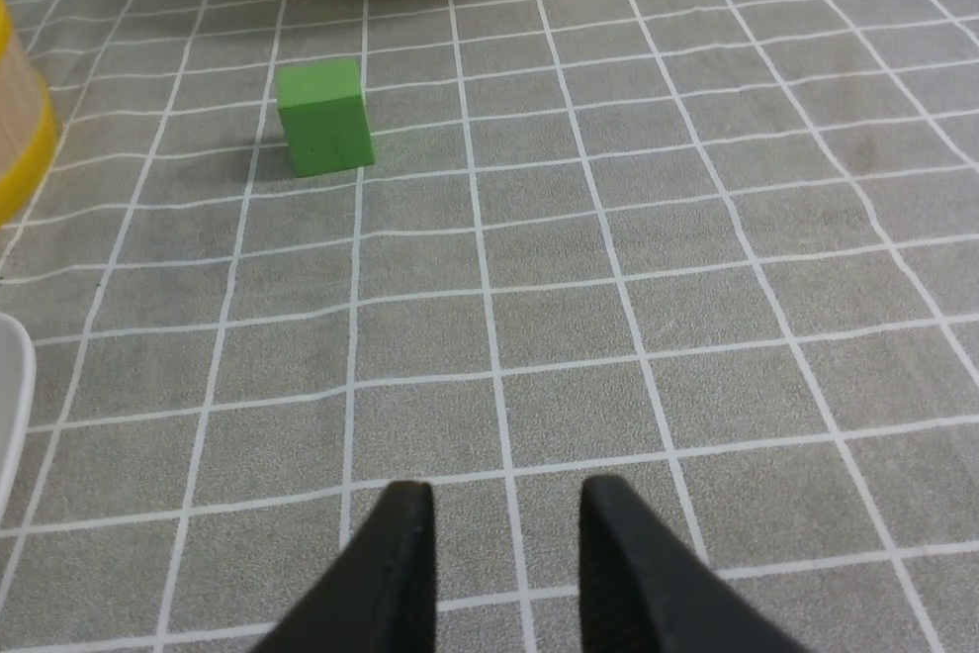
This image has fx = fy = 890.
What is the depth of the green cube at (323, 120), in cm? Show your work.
Real size ≈ 4.8 cm
Edges: (313, 63), (332, 171)
Apparent size = √((332 - 313)² + (171 - 63)²) = 110 px
Distance from the camera = focal length × real size / apparent size = 890 × 4.8 / 110 = 38.8 cm
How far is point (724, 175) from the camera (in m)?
0.372
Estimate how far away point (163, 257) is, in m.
0.367
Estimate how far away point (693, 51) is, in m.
0.450
